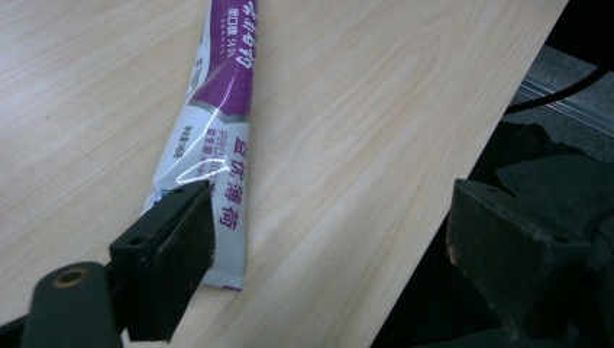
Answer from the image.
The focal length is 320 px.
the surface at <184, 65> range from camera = 0.183 meters
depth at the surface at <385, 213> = 0.143 meters
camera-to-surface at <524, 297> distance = 0.065 meters
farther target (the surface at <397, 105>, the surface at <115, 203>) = The surface at <397, 105>
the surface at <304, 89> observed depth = 0.180 meters
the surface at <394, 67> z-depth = 0.195 meters
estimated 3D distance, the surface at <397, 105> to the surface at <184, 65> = 0.125 meters
